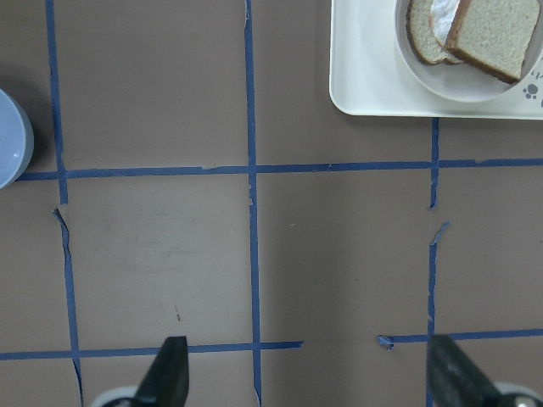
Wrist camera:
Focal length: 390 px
Could you estimate how far the point at (x=302, y=180) is from the camera?
A) 20.2 inches
B) 10.8 inches
A
Is the point at (x=521, y=252) at less than 52 inches from the camera?
A) No
B) Yes
B
Given 11 inches, is the point at (x=478, y=115) nearer the camera than that?
A) Yes
B) No
B
Give me the depth of the point at (x=336, y=80).
A) 2.2 inches
B) 19.6 inches
C) 4.6 inches
D) 9.5 inches
B
How far off is the point at (x=475, y=250) from whoever took this picture?
A) 4.9 inches
B) 10.1 inches
C) 42.8 inches
D) 20.8 inches
D
Q: distance between the point at (x=521, y=252) and the point at (x=475, y=250)?
A) 2.5 inches
B) 4.2 inches
A
Find the depth of the point at (x=18, y=83).
A) 8.7 inches
B) 19.0 inches
B
Can you estimate how far the point at (x=18, y=83) is from the point at (x=423, y=47)?
A) 6.8 inches
B) 19.8 inches
C) 9.8 inches
D) 13.9 inches
B
